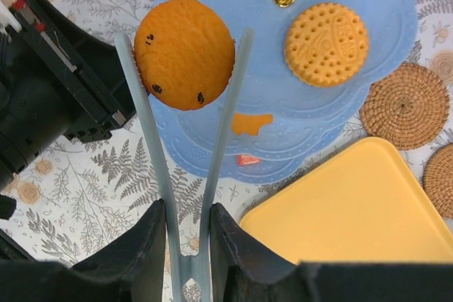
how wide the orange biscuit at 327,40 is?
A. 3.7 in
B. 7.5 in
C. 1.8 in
C
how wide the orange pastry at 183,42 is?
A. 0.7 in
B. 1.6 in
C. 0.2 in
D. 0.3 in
B
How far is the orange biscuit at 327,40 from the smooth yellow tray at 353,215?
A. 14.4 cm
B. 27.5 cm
B
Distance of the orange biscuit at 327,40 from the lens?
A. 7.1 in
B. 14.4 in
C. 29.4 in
A
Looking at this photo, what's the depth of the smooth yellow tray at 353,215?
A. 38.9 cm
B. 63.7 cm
A
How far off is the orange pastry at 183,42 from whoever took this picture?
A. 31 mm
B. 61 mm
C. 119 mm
C
